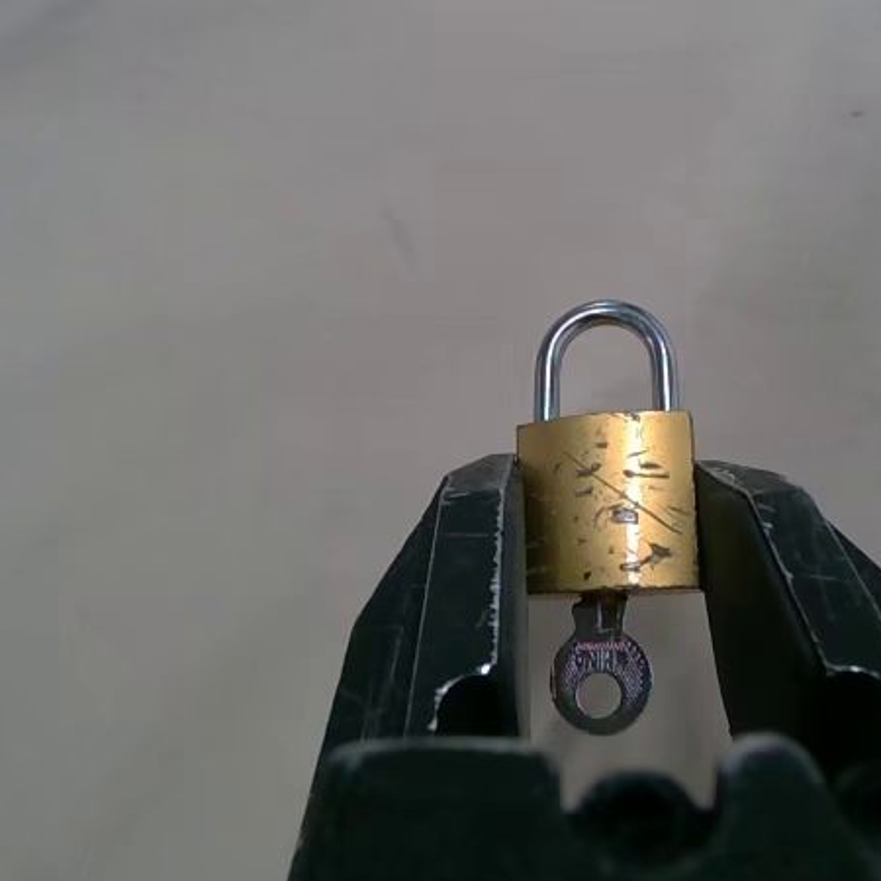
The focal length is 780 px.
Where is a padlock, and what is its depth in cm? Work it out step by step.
Location: (609, 476)
Opposite edges: (517, 452), (691, 444)
Size in the image = √((691 − 517)² + (452 − 444)²) = 174 px
Real size ≈ 2.2 cm
Depth = focal length × real size ÷ size in the image = 780 × 2.2 ÷ 174 = 9.9 cm
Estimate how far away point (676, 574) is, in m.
0.090
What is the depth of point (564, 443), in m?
0.095
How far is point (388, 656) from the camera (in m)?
0.064
